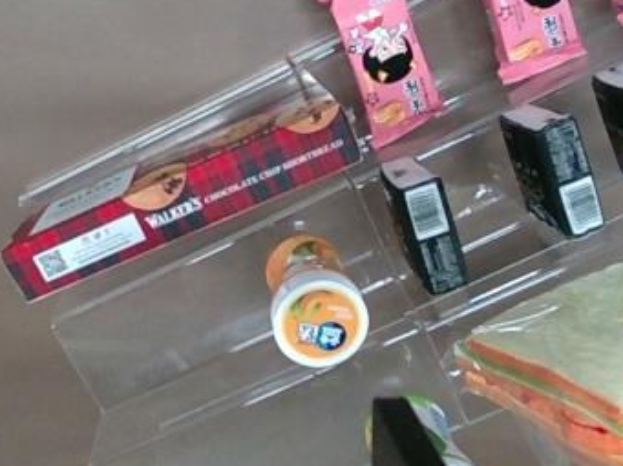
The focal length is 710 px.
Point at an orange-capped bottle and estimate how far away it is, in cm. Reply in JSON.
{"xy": [313, 306], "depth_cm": 39.8}
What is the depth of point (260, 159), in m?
0.44
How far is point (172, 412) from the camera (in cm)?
49.1
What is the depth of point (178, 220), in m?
0.45
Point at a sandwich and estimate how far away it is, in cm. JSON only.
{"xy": [591, 355], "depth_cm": 35.4}
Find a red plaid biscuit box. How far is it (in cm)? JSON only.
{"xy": [179, 203], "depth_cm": 44.8}
